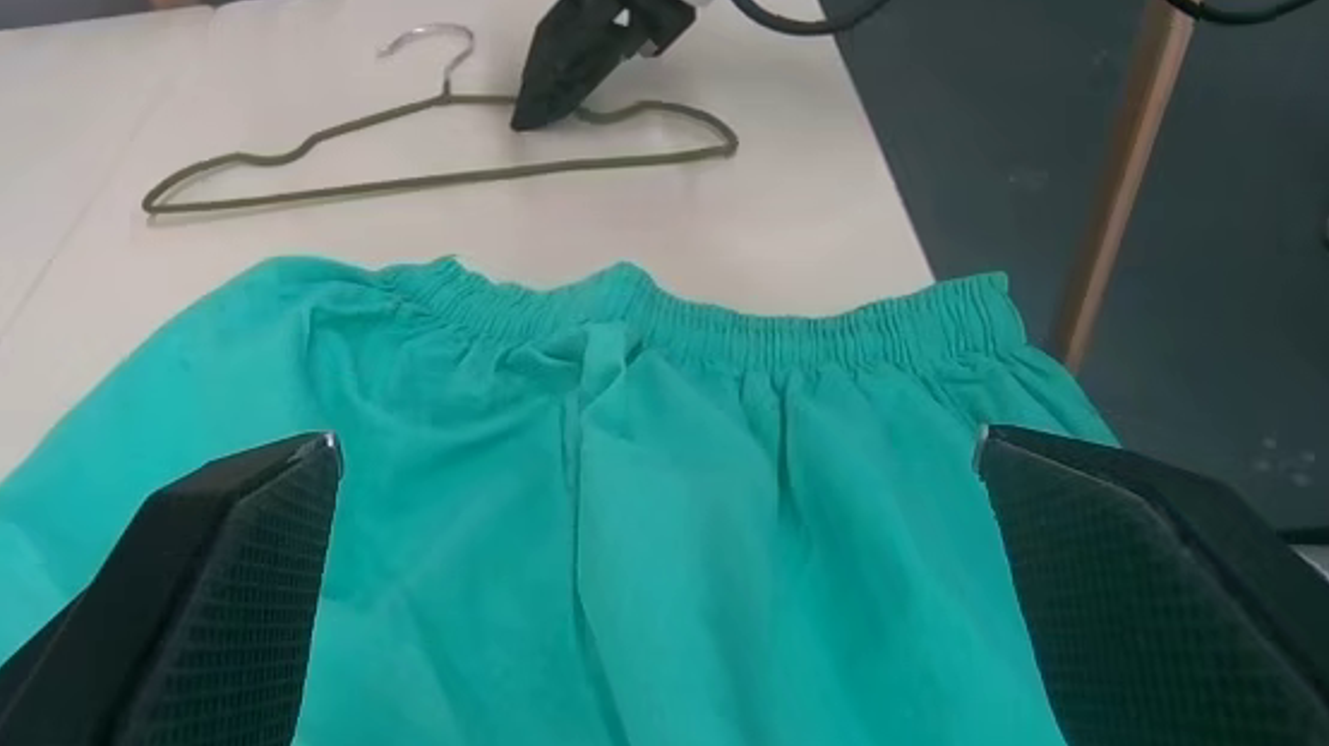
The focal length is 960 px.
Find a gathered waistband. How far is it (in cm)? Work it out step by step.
Location: (960, 317)
Endpoints: (427, 309), (1019, 325)
Span in pixels = √((1019 − 427)² + (325 − 309)²) = 592 px
Actual span ≈ 18.4 cm
Depth = focal length × actual span ÷ span in pixels = 960 × 18.4 ÷ 592 = 29.8 cm
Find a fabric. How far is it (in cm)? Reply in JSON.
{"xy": [672, 670], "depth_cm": 21.0}
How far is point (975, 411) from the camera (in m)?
0.261
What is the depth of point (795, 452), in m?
0.259
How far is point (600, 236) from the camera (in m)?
0.384
